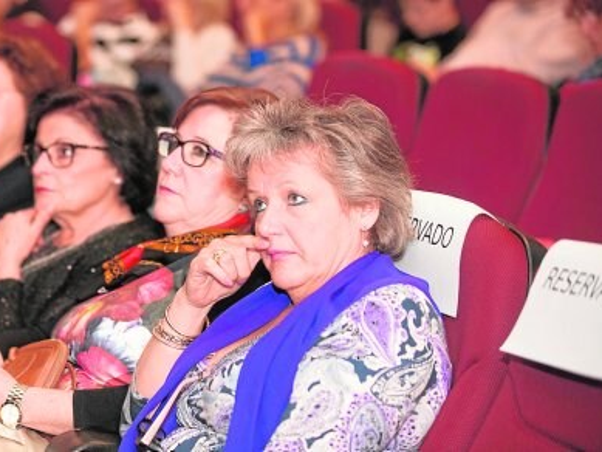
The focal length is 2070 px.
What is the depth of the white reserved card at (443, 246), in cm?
360.6
